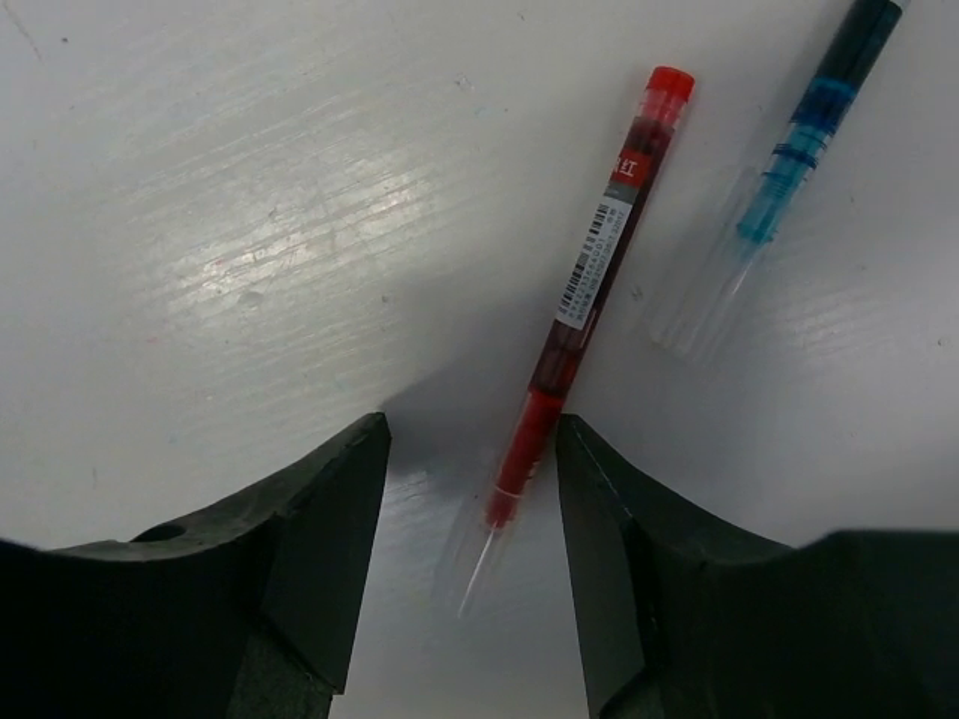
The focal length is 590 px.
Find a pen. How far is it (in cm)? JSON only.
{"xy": [477, 538], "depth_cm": 15.7}
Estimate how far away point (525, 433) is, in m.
0.145
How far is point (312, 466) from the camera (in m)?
0.106
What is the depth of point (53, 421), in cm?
15.2
